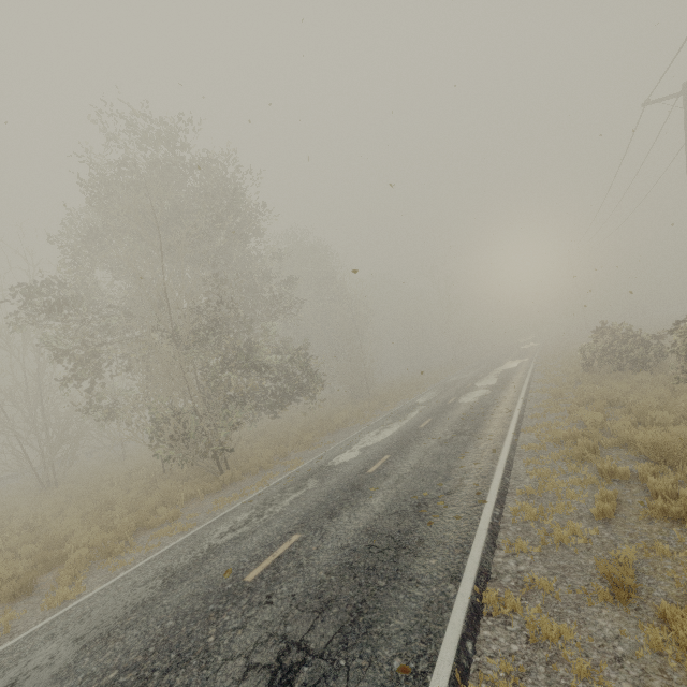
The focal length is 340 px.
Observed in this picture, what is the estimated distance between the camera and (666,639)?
3.57 metres

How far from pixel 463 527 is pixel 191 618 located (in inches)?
190

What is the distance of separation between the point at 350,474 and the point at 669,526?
718 cm

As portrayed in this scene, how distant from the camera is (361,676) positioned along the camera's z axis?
3.84 metres

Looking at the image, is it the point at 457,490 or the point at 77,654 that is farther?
the point at 457,490

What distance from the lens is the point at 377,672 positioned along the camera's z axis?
386 cm

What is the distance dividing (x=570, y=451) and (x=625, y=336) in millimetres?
12994

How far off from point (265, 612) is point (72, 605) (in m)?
4.60

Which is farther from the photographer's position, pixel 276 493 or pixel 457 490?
pixel 276 493

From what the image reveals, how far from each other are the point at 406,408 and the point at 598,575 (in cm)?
1581

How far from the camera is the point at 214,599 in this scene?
18.8ft

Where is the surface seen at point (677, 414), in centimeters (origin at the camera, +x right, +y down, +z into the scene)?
(957, 204, 983)

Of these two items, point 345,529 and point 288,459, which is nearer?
point 345,529

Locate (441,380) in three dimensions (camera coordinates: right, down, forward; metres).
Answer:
(9.50, 3.58, 33.22)

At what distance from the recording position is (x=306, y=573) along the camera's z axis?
5.91m

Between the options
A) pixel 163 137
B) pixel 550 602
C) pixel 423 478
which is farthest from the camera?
pixel 163 137

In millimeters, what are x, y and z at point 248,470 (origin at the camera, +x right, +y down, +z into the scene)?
(-4043, 5413, 14617)

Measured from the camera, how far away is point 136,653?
4879 mm

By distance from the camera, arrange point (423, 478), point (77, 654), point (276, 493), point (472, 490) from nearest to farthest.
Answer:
point (77, 654), point (472, 490), point (423, 478), point (276, 493)

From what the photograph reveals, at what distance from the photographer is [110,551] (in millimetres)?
9070

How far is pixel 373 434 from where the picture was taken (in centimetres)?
1562

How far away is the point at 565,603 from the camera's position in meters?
4.48
